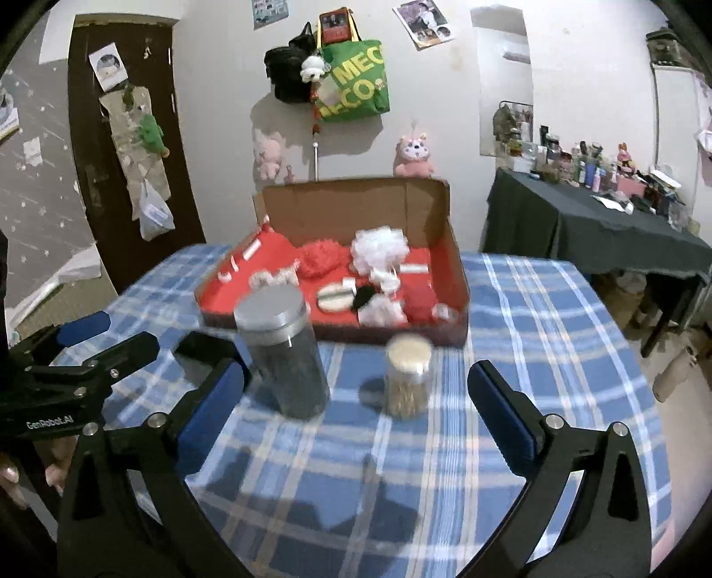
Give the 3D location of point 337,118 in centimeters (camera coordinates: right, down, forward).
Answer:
(-7.1, -74.7, 107.8)

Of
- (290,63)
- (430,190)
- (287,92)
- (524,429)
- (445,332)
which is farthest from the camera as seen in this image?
(287,92)

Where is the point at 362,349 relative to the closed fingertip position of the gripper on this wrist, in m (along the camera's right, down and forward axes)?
(0.009, 0.040, 0.187)

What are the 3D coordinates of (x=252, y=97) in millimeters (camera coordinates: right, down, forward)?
(-559, -1025, 1184)

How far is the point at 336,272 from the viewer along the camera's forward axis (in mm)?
466

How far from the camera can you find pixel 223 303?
38.7cm

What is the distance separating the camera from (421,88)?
1.036 meters

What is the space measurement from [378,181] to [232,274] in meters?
0.301

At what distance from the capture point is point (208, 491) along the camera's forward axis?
171 mm

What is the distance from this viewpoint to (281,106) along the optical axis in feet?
3.925

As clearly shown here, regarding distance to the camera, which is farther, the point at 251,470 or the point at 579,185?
the point at 579,185

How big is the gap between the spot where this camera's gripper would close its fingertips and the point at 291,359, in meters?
0.089

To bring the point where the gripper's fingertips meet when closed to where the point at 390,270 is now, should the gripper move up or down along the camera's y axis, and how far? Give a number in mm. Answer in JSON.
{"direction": "up", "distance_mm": 58}

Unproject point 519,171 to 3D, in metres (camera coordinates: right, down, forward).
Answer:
(0.798, -0.539, 1.063)

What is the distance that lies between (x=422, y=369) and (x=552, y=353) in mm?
207

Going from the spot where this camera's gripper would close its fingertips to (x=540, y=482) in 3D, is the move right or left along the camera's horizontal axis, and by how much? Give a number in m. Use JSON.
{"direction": "right", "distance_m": 0.043}

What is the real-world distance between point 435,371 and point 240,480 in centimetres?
22.9

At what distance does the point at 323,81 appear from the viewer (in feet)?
3.104

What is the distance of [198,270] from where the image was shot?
0.537 m

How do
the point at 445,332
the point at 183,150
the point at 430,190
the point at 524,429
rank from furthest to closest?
the point at 183,150 → the point at 430,190 → the point at 445,332 → the point at 524,429

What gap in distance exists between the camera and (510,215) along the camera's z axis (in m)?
1.008

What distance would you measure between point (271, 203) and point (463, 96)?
111.9 centimetres

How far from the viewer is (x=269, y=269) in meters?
0.482

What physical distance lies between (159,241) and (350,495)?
1678 mm

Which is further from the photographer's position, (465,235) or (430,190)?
(465,235)

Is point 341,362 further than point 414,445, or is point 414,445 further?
point 341,362

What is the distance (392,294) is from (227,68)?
1.623 metres
